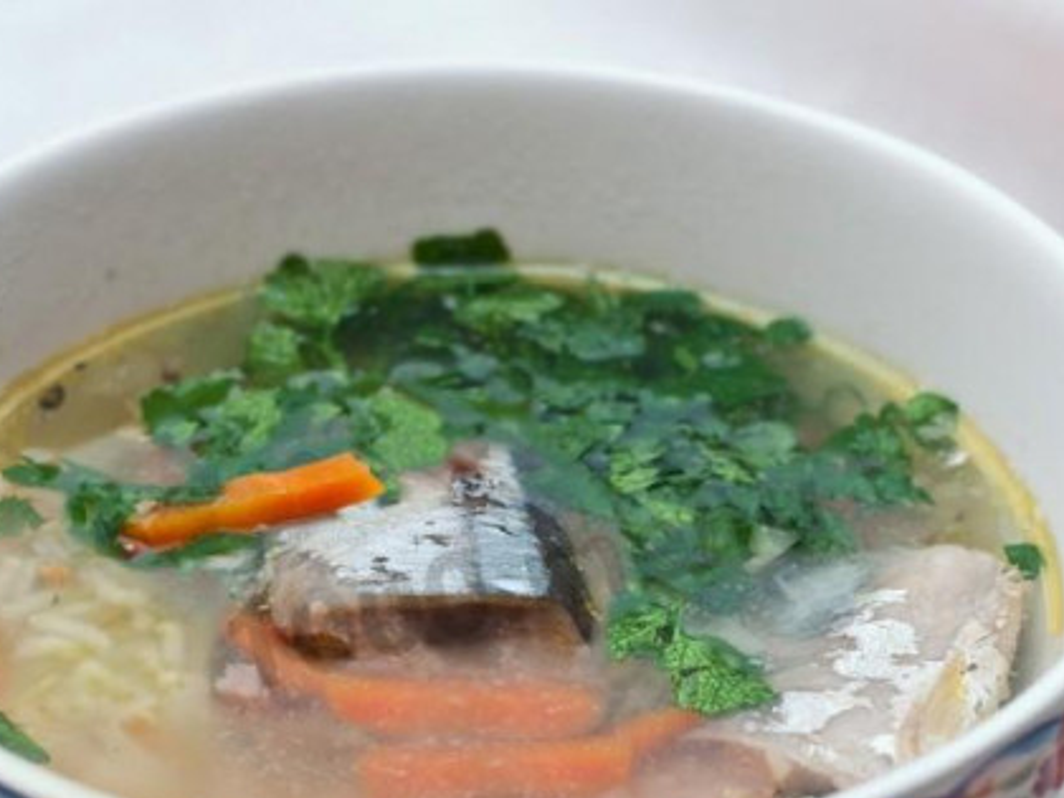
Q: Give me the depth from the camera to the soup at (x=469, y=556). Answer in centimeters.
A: 27.9 centimeters
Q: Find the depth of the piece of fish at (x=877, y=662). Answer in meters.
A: 0.282 meters
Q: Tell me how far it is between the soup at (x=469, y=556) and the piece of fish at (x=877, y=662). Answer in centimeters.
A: 3.5 centimeters
